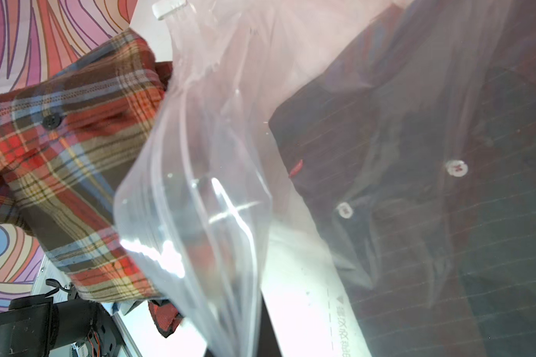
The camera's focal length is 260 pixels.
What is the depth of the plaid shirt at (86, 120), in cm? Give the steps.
True size ≈ 18.6 cm
Edge pixels: (25, 232), (135, 33)
Apparent size = √((135 - 25)² + (232 - 33)²) = 227 px
Distance = focal length × true size / apparent size = 260 × 18.6 / 227 = 21.3 cm
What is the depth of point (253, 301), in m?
0.079
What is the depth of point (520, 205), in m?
0.164
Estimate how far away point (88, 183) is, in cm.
19.8
